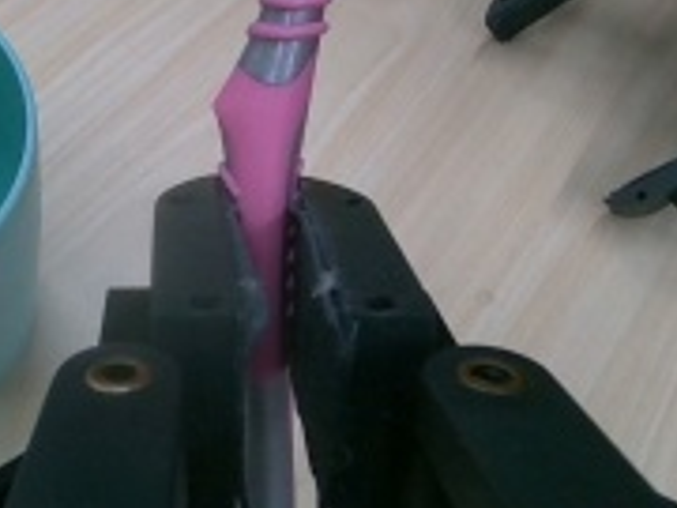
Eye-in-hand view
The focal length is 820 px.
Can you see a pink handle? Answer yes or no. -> yes
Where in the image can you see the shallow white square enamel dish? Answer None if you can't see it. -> None
